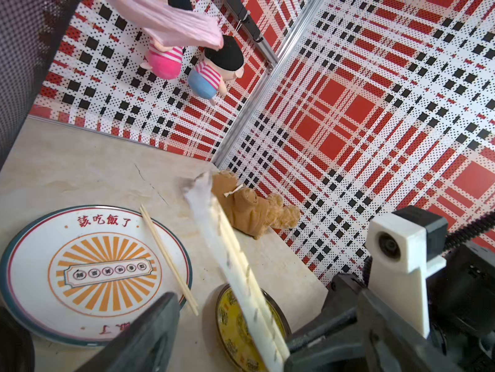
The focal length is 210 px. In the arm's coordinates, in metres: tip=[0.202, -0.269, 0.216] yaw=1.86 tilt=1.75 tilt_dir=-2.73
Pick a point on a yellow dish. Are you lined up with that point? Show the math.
Yellow dish: pixel (233, 334)
Where the gripper would land, going straight down: below the image
Error right in the image: about 0.080 m
Error up in the image: about 0.173 m
Image right, in the arm's axes = (cos(yaw), sin(yaw)) = (cos(1.86), sin(1.86)) = (-0.285, 0.958)
Image up, in the arm's axes = (-sin(yaw), cos(yaw)) = (-0.958, -0.285)
Move = error right * image right + error up * image up = 0.080 * (-0.285, 0.958) + 0.173 * (-0.958, -0.285) = (-0.189, 0.027) m
Target = tip + move = (0.202, -0.269) + (-0.189, 0.027) = (0.013, -0.242) m
Length of the move = sqrt((-0.189)^2 + 0.027^2) = 0.191 m
Lined up (within 0.02 m)? 0.191 >= 0.02, so no
